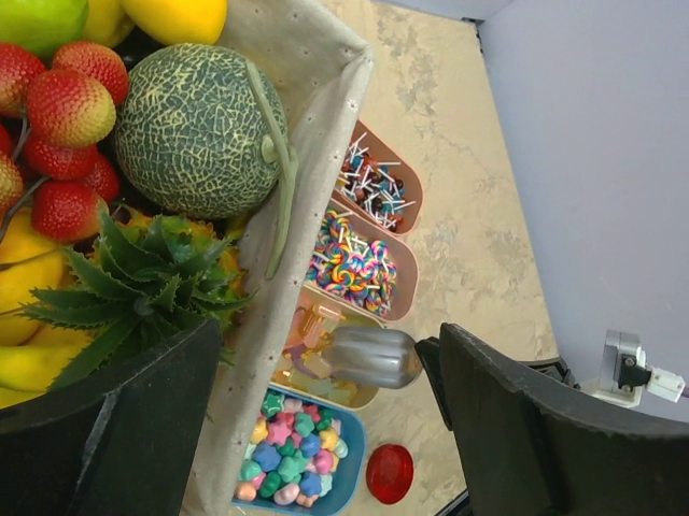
Would moving the gripper 23 centimetres in its pointing direction leave it still before the melon? Return a boolean.
false
remaining fingertip advance to the blue tray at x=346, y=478? Roughly is fine. Use a full sentence.
Counting only the direction the gripper points, the blue tray is ahead of the jaw tips by 4 centimetres.
Which way should the end effector shift to line up with the melon, left or right? Use a full sentence.
In this image, the melon sits on the gripper's left.
